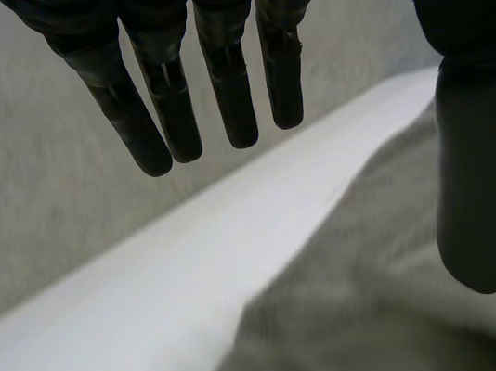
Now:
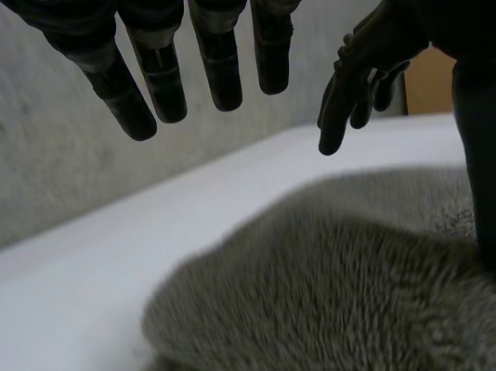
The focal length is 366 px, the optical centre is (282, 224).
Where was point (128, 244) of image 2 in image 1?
[295, 175]
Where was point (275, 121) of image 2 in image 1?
[373, 74]
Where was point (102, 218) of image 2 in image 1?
[261, 165]
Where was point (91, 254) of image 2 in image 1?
[271, 184]
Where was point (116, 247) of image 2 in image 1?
[286, 178]
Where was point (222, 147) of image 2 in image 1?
[332, 103]
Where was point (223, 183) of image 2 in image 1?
[346, 129]
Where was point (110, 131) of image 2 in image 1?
[254, 100]
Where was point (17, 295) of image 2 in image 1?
[237, 210]
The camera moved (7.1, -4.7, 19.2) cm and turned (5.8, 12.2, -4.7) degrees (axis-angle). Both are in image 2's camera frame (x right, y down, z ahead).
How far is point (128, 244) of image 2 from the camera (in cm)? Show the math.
In image 1: (295, 175)
Lens distortion: small
Without the rotation = (295, 175) rotated by (-5.8, -12.2, 4.7) degrees = (219, 210)
Shift in x = 219 − 128 = 91 px
Pixels from centre = 219 − 282 = -63 px
Depth = (focal length × move right − pixels from centre × move ahead) ÷ shift = (366 × 7.1 − (-63) × 19.2) ÷ 91 = (2598.6 − (-1209.6)) ÷ 91 = 3808.2 ÷ 91 = 41.8 cm
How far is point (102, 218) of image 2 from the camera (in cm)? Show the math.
In image 1: (261, 165)
Lens distortion: small
Without the rotation = (261, 165) rotated by (-5.8, -12.2, 4.7) degrees = (185, 196)
Shift in x = 185 − 102 = 83 px
Pixels from centre = 185 − 282 = -97 px
Depth = (focal length × move right − pixels from centre × move ahead) ÷ shift = (366 × 7.1 − (-97) × 19.2) ÷ 83 = (2598.6 − (-1862.4)) ÷ 83 = 4461 ÷ 83 = 53.7 cm
